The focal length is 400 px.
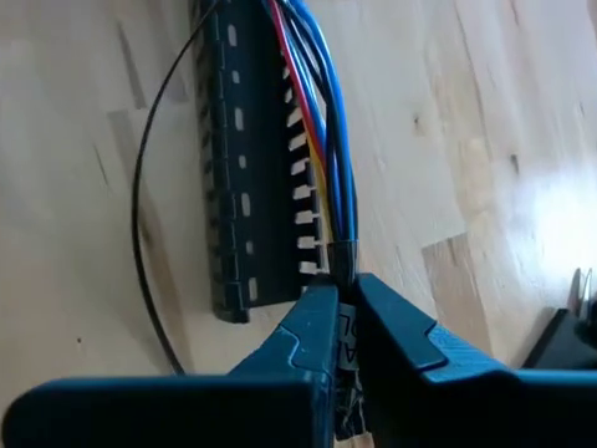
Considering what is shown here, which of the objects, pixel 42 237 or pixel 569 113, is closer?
pixel 42 237

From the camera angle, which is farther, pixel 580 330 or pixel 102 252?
pixel 580 330

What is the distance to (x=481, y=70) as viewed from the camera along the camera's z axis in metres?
0.316

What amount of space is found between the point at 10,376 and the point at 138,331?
0.058 m

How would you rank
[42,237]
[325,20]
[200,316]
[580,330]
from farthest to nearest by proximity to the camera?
[580,330]
[325,20]
[200,316]
[42,237]

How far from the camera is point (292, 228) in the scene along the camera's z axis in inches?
9.18

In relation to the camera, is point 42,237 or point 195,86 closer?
point 42,237

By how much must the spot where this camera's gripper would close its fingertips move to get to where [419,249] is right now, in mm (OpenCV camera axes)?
(73, -1, 176)

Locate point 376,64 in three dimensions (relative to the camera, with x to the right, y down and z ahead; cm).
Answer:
(5.4, -11.1, 27.8)

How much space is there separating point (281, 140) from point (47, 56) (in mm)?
124

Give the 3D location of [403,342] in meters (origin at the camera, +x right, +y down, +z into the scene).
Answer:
(0.017, 0.020, 0.066)

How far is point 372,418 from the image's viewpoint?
80 mm

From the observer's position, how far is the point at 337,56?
0.873ft

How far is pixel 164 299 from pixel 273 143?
0.342 ft

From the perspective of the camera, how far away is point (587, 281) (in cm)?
35.7

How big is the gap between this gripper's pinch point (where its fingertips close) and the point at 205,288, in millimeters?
136

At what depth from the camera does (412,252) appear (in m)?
0.283

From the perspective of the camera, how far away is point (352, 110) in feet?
0.881

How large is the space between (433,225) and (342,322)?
0.724 feet

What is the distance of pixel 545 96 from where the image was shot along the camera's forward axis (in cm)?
34.5

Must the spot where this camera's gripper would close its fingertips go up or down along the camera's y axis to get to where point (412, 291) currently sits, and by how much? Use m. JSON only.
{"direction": "down", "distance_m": 0.029}

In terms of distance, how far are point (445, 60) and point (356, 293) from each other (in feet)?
0.893

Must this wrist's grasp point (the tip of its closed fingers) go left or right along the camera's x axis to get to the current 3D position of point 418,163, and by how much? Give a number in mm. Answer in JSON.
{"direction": "right", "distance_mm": 73}

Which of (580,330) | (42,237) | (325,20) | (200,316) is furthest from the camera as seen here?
(580,330)

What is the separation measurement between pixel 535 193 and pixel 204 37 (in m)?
0.288

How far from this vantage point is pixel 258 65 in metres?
0.228

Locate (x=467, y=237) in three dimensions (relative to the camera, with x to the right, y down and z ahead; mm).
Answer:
(129, 10, 303)
